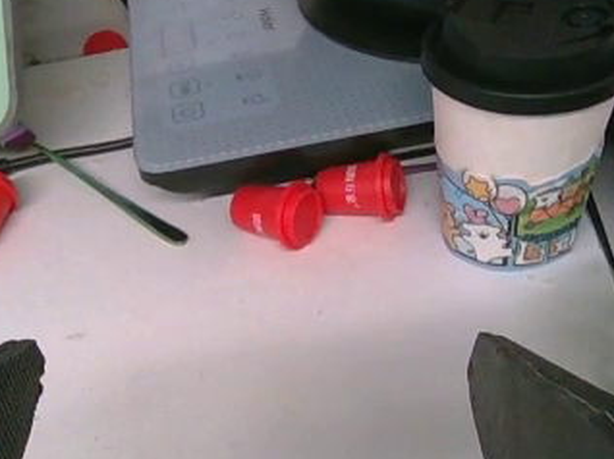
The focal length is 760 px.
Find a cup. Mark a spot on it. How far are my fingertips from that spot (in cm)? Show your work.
Where the fingertips would meet: pixel (225, 360), depth: about 14.9 cm
Cup: pixel (530, 62), depth: about 29.3 cm
Forward = object depth - fingertip depth = 29.3 - 14.9 = 14.4 cm
Right of the fingertips: about 11.2 cm
Down from the fingertips: about -9.8 cm
Total distance = sqrt(forward^2 + right^2 + down^2) = sqrt(14.4^2 + 11.2^2 + (-9.8)^2) = 20.7 cm
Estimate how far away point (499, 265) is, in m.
0.377
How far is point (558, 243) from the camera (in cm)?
36.9
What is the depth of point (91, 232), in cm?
44.4
